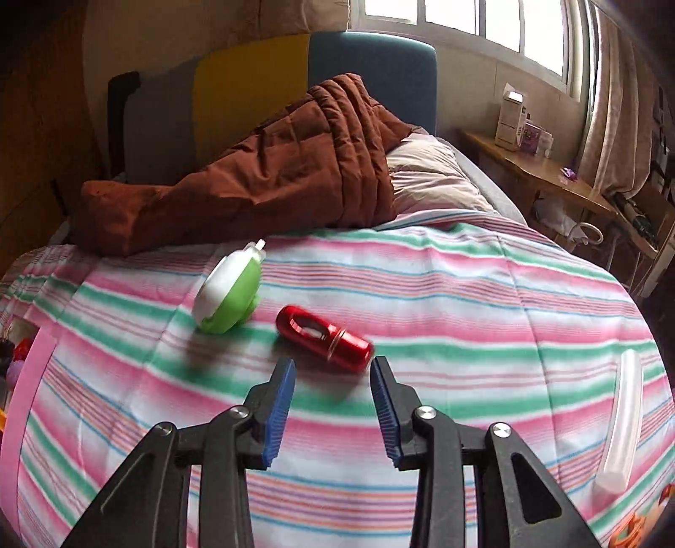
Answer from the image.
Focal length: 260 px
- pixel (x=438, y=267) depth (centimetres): 23.5
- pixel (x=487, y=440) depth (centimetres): 6.3
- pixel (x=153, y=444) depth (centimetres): 5.4
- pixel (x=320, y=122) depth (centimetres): 29.7
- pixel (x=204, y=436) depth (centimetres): 6.6
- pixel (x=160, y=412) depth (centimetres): 14.4
